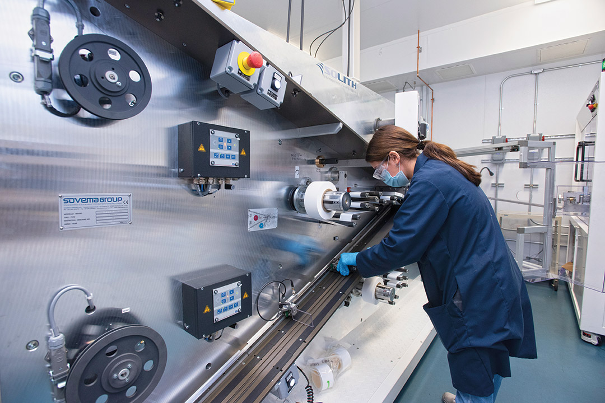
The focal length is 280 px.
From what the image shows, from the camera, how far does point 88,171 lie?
72 cm

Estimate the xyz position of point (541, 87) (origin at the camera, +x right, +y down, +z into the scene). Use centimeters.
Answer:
(290, -139, 335)

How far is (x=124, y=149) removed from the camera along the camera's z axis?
0.78 m

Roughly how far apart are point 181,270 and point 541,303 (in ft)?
11.1

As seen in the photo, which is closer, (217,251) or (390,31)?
(217,251)

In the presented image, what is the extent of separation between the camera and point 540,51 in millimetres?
2941

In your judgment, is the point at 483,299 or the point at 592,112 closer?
the point at 483,299

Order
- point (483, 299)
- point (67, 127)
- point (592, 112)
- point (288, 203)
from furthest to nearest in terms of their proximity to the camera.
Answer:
point (592, 112)
point (288, 203)
point (483, 299)
point (67, 127)

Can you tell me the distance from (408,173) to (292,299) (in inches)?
31.2

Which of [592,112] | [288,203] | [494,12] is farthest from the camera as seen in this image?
[494,12]

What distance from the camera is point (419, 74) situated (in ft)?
11.9

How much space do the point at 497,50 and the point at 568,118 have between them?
47.8 inches

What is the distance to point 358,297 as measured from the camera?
171 centimetres

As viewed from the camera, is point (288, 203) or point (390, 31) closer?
point (288, 203)

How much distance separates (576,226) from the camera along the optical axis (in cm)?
250

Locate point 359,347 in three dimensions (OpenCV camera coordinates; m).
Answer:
(0.35, 0.89, 1.68)

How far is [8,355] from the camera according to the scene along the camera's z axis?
624 millimetres

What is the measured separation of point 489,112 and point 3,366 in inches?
184

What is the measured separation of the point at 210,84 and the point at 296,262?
0.85 metres

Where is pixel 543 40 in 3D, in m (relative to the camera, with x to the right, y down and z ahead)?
(2.40, -1.61, 2.76)

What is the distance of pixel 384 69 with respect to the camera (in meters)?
3.72

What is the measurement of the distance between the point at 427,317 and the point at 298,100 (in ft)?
6.03

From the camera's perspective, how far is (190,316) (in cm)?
88
